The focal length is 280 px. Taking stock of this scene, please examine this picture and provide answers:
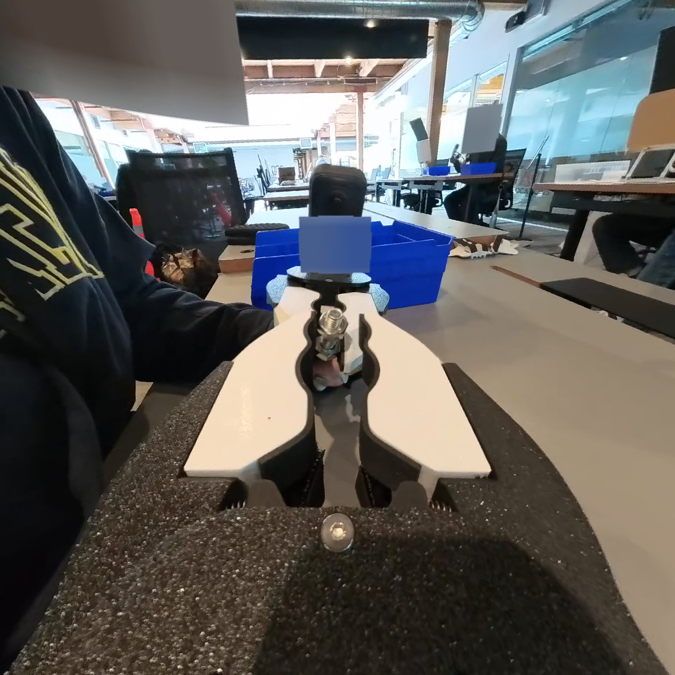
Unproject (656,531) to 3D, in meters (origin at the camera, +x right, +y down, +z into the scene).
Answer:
(0.182, 0.111, 0.162)

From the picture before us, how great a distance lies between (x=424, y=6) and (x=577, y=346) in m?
5.458

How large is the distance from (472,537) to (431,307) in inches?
16.52

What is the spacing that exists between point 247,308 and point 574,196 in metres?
2.223

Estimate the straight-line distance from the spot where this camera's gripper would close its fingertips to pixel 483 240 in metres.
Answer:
0.743

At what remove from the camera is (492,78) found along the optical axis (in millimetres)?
4871

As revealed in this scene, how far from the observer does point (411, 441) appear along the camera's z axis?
6.8 cm

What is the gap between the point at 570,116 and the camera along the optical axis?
3.904 metres

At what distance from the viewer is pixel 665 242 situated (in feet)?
4.820

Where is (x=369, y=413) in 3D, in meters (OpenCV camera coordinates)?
(0.009, 0.020, 0.075)

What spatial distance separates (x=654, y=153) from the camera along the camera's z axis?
1.422 metres

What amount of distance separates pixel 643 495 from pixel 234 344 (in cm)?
33.3

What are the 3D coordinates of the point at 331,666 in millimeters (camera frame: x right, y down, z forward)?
(-1, 42, 36)

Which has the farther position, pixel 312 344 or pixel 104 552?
pixel 312 344

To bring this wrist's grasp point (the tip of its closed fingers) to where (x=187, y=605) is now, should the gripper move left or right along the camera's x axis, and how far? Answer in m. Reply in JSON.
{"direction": "left", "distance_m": 0.021}

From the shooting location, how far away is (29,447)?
0.150 m

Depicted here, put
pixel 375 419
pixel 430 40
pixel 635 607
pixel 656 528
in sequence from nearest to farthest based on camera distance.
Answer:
pixel 375 419
pixel 635 607
pixel 656 528
pixel 430 40

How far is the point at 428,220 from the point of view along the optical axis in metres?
1.037

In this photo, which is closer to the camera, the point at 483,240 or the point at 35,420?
the point at 35,420

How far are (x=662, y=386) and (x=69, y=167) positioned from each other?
57.0cm

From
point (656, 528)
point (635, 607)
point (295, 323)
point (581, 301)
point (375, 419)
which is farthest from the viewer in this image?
point (581, 301)

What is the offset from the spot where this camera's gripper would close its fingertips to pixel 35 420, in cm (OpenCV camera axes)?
(-16.7, 5.6, 1.4)

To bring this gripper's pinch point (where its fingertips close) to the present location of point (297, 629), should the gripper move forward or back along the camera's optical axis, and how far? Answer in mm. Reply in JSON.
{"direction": "back", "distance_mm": 104}

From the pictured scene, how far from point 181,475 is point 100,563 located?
17mm

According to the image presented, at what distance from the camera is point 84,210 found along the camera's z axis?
253 millimetres

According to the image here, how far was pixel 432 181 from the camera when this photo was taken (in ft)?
10.670

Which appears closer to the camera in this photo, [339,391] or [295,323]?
[295,323]
